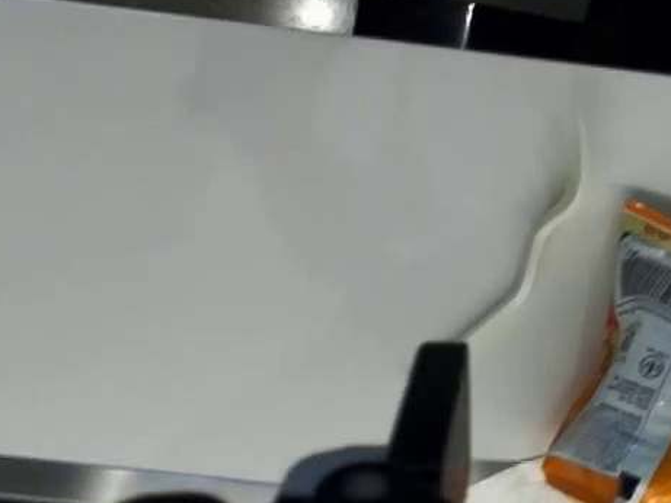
**For this image, determine the depth of pixel (527, 2). Roughly is fine.**
Roughly 1.30 m.

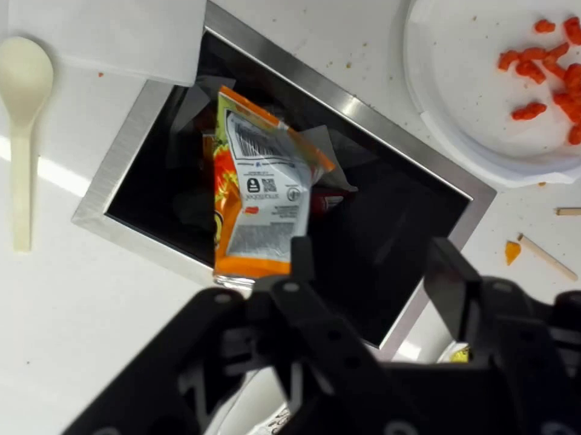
**For this image, determine the depth of the spoon at (22, 151). Roughly is fine.**
Roughly 0.30 m.

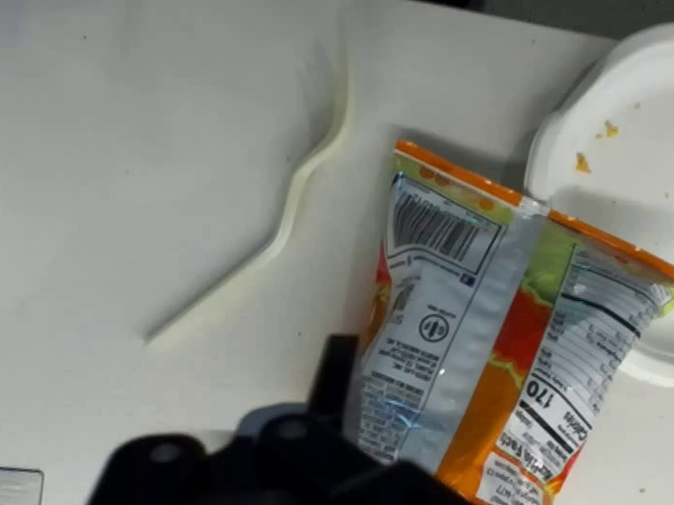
**For this image, determine the depth of pixel (502, 60). Roughly is fine.**
Roughly 0.29 m.

